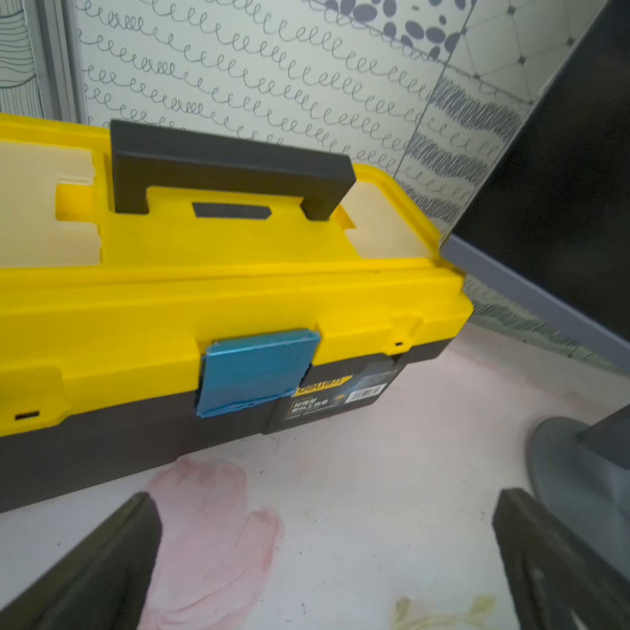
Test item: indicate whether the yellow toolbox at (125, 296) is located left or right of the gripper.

Pretty sure it's left.

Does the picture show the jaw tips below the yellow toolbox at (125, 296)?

Yes.

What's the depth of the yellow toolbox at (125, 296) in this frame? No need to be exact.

Somewhere near 150 mm.

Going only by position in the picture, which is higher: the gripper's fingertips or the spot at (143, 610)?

In the picture, the gripper's fingertips appear higher than the spot at (143, 610).

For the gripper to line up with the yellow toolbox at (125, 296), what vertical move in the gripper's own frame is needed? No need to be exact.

Shift 25 mm up to line up.

